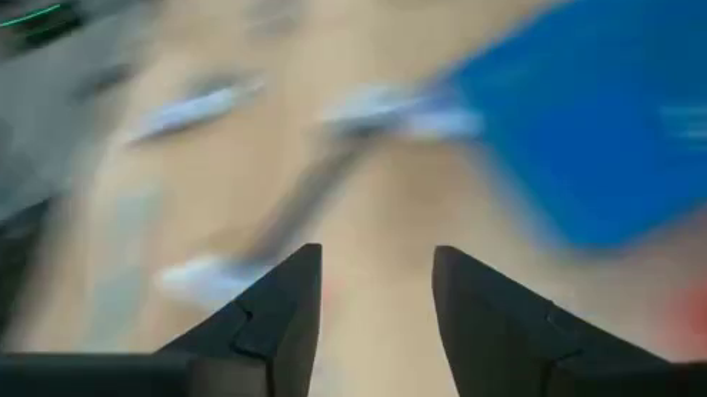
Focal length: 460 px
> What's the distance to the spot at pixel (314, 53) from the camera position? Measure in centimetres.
39 centimetres
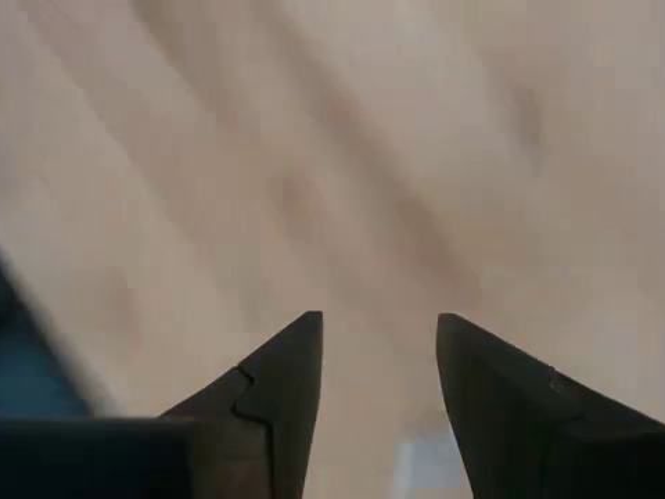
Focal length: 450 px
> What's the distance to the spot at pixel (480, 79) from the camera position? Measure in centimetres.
16 centimetres
